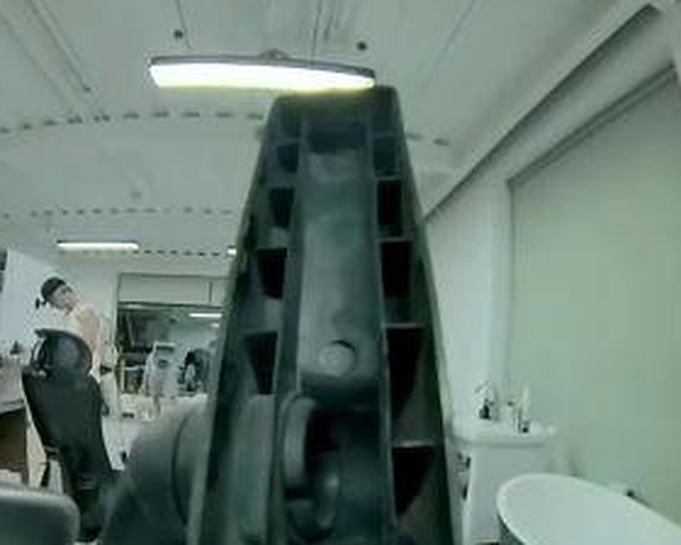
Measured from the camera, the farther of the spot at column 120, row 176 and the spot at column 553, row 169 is the spot at column 120, row 176.
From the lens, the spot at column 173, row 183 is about 3.80 meters away.
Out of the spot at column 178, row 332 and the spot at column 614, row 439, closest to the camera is the spot at column 614, row 439.
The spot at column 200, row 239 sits 4.64 meters from the camera.
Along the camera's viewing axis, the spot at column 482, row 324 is 2.63 meters out.
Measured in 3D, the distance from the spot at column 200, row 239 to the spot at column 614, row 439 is 4.64 meters.
